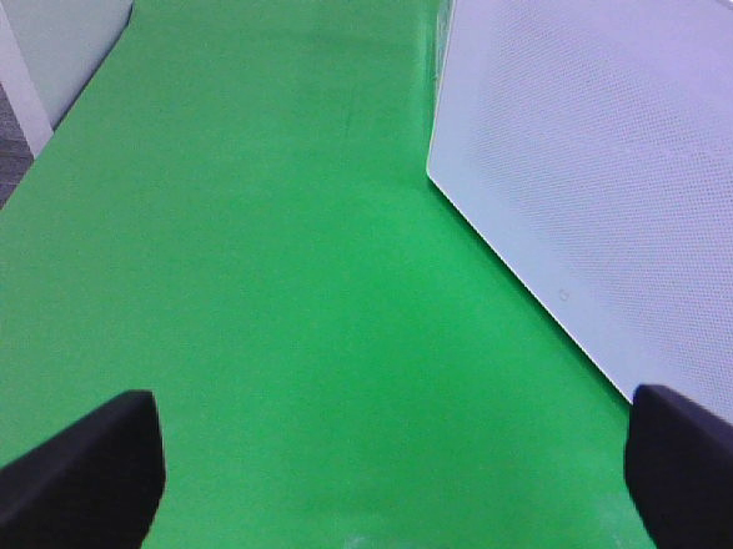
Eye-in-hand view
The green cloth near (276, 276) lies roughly 36.0 cm from the fingertips.
